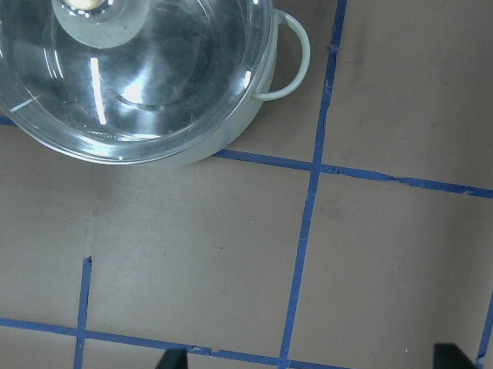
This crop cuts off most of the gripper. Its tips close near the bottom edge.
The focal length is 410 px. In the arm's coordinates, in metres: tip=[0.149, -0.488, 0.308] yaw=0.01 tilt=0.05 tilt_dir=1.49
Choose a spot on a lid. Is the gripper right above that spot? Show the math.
Lid: pixel (76, 65)
Going straight down, the gripper lands at: (287, 243)
Offset right in the image ≈ -0.195 m
Offset up in the image ≈ 0.181 m
Image right, in the arm's axes = (cos(yaw), sin(yaw)) = (cos(0.01), sin(0.01)) = (1.000, 0.010)
Image up, in the arm's axes = (-sin(yaw), cos(yaw)) = (-0.010, 1.000)
Move = offset right * image right + offset up * image up = -0.195 * (1.000, 0.010) + 0.181 * (-0.010, 1.000) = (-0.197, 0.179) m
Target = tip + move = (0.149, -0.488) + (-0.197, 0.179) = (-0.048, -0.309) m
Length of the move = sqrt((-0.197)^2 + 0.179^2) = 0.266 m
Lined up (within 0.02 m)? 0.266 >= 0.02, so no
